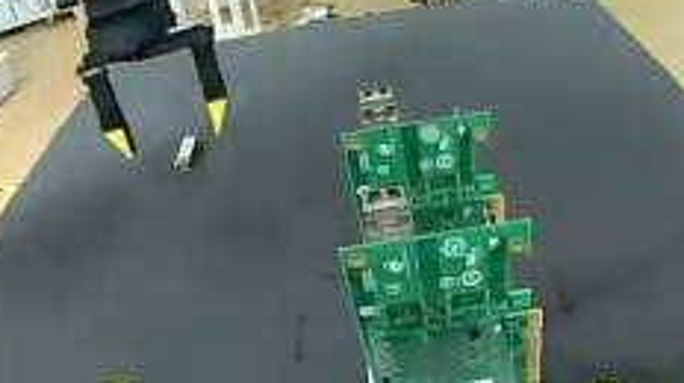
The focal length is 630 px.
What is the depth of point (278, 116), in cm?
61.4
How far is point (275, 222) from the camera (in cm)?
47.3
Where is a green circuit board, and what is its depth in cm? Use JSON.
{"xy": [417, 181], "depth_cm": 28.0}
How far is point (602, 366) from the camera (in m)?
0.32
